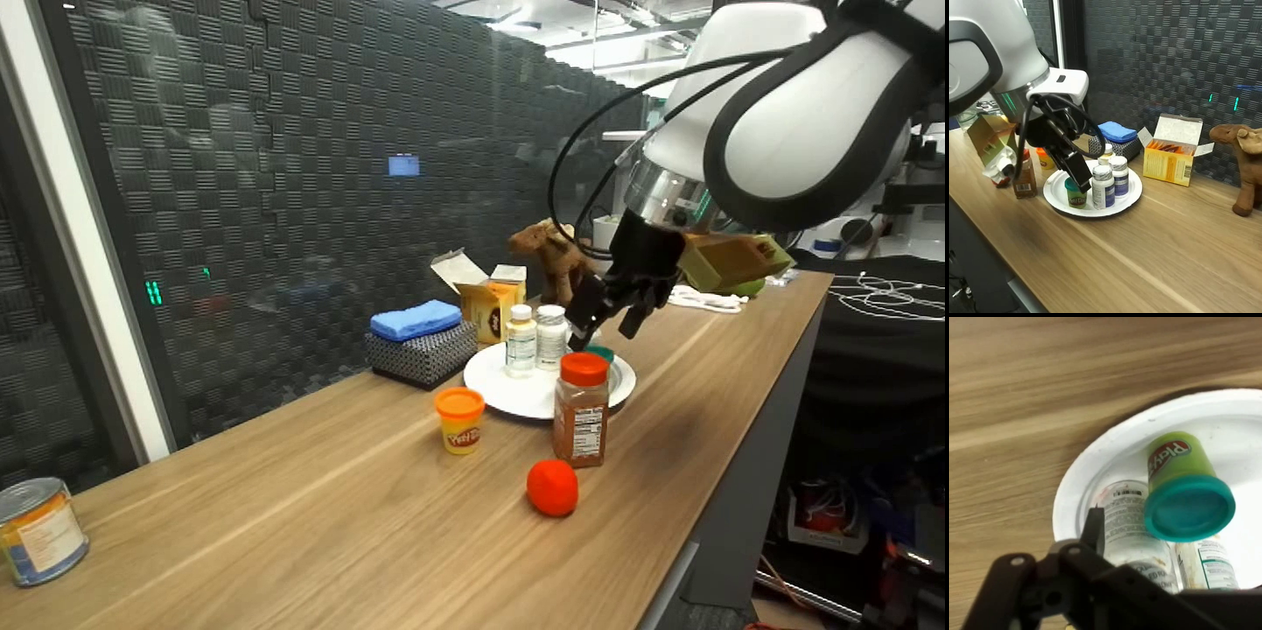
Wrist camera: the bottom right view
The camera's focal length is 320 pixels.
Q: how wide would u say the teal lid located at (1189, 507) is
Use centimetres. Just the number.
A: 4.9
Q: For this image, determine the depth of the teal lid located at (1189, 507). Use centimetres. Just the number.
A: 17.7
